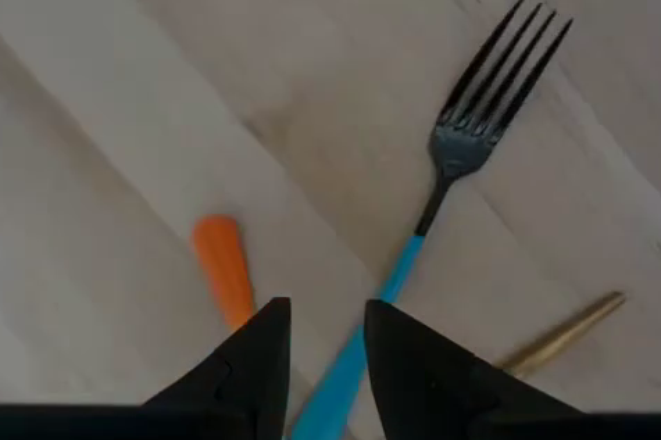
In the photo, is the blue handle seen at (x=317, y=430) right or left of the orange-handled utensil seen at (x=215, y=232)?
(A) right (B) left
=> A
Would moving the gripper ahead by 4 centimetres leave its fingertips short of the orange-handled utensil seen at (x=215, y=232)?
(A) Yes (B) No
=> A
If someone slid the blue handle seen at (x=317, y=430) over to the orange-handled utensil seen at (x=215, y=232), would it travel up or down in the frame?
(A) up (B) down
=> A
